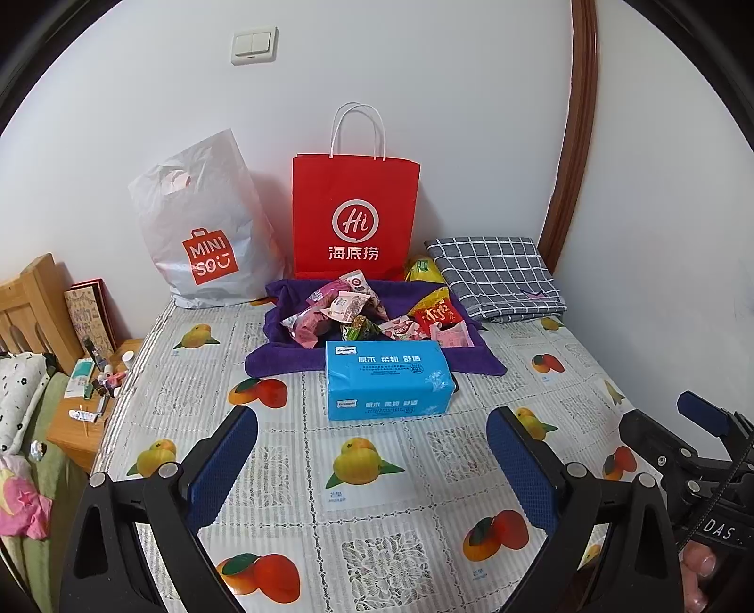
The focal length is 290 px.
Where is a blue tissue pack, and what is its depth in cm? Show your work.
Pixel: (375, 379)
Edges: (326, 380), (452, 378)
Span in the image = √((452 - 326)² + (380 - 378)²) = 126 px
Physical span ≈ 15.2 cm
Distance = focal length × physical span / span in the image = 290 × 15.2 / 126 = 35.0 cm
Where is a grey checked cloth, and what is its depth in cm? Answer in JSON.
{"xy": [498, 277], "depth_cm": 63.2}
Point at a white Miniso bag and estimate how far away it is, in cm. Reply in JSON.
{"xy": [202, 220], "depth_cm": 39.6}
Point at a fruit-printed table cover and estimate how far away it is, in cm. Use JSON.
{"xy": [386, 516], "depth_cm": 25.0}
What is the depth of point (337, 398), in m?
0.323
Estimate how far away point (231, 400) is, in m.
0.345
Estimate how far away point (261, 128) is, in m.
0.444
